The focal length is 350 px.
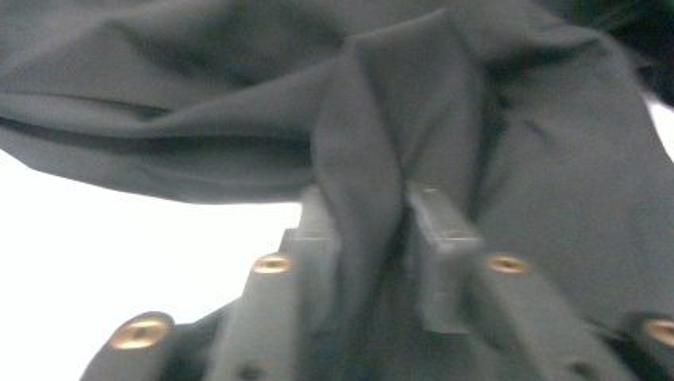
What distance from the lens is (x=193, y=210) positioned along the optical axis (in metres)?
0.094

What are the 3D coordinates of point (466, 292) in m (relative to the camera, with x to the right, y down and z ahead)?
(0.027, 0.021, 0.071)

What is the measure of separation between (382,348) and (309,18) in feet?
0.318

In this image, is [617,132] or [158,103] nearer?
[158,103]

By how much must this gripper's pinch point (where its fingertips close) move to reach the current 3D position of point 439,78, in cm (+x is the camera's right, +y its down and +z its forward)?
(2.4, -4.3, 0.0)

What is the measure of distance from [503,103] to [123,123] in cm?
13.1

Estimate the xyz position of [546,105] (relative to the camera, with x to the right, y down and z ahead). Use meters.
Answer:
(0.083, -0.033, 0.134)

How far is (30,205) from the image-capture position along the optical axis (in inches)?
4.21

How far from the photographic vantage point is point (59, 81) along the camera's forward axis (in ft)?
0.306

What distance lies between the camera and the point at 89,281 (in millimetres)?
98

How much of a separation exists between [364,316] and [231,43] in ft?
0.278

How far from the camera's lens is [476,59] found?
126 millimetres

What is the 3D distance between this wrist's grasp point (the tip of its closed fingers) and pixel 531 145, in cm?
6.4

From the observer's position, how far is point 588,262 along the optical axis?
3.80 inches

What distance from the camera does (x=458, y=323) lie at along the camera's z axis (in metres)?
0.075

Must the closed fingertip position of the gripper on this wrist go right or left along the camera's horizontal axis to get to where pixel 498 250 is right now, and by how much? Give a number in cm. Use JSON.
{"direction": "right", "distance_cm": 3.5}

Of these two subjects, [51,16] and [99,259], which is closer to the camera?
[99,259]

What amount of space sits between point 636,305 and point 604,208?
0.028m

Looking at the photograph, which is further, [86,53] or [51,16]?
[51,16]

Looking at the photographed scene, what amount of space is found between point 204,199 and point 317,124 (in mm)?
38

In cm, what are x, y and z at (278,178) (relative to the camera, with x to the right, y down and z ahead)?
(-1.6, -0.3, 10.0)

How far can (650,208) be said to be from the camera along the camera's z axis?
0.106m

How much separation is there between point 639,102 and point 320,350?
152 mm

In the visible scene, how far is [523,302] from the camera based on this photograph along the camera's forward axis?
5.6cm

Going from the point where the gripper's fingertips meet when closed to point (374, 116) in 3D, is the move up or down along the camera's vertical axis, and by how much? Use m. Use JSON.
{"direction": "up", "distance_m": 0.028}
